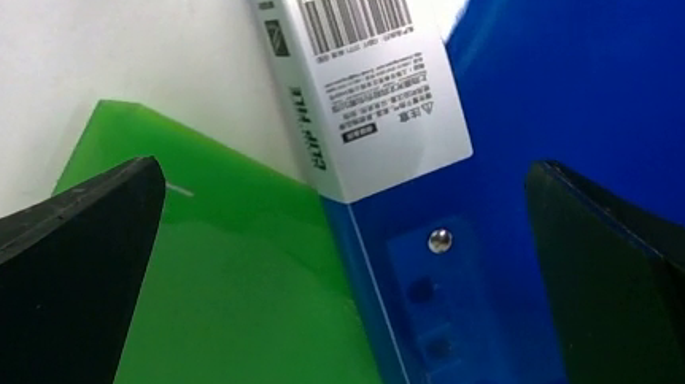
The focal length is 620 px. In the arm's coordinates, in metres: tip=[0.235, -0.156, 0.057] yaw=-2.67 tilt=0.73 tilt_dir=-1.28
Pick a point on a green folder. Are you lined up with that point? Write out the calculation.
Green folder: pixel (247, 378)
Where the gripper would land if lowered vertically: (329, 143)
Error right in the image: about -0.028 m
Error up in the image: about -0.083 m
Image right, in the arm's axes = (cos(yaw), sin(yaw)) = (cos(-2.67), sin(-2.67)) = (-0.891, -0.454)
Image up, in the arm's axes = (-sin(yaw), cos(yaw)) = (0.454, -0.891)
Move = error right * image right + error up * image up = -0.028 * (-0.891, -0.454) + (-0.083) * (0.454, -0.891) = (-0.013, 0.087) m
Goal = tip + move = (0.235, -0.156) + (-0.013, 0.087) = (0.222, -0.069) m
Distance to move = sqrt((-0.013)^2 + 0.087^2) = 0.088 m
Lined up (within 0.02 m)? 0.088 >= 0.02, so no
